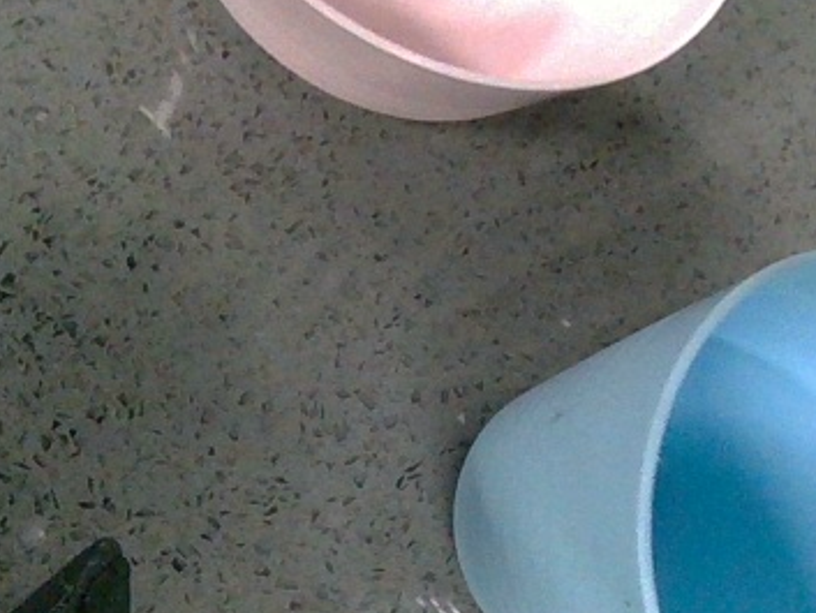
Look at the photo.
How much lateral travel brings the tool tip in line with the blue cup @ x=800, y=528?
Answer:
Right 57mm.
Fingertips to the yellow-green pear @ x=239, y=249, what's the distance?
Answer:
I can't answer that: there isn't a yellow-green pear in the photo.
